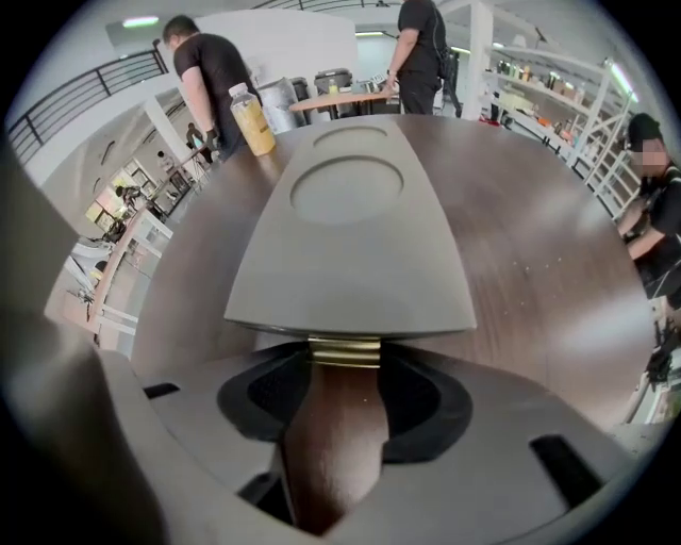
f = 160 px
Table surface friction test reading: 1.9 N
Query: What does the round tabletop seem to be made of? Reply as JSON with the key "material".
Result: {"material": "wood"}
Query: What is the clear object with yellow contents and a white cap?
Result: A bottle
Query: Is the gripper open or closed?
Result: Open, at least partly
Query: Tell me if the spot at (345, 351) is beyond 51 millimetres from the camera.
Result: yes
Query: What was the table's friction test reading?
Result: 1.9 N
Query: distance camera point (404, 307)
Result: The depth is 69 millimetres.
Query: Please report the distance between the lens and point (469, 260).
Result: Looks like 135 millimetres.
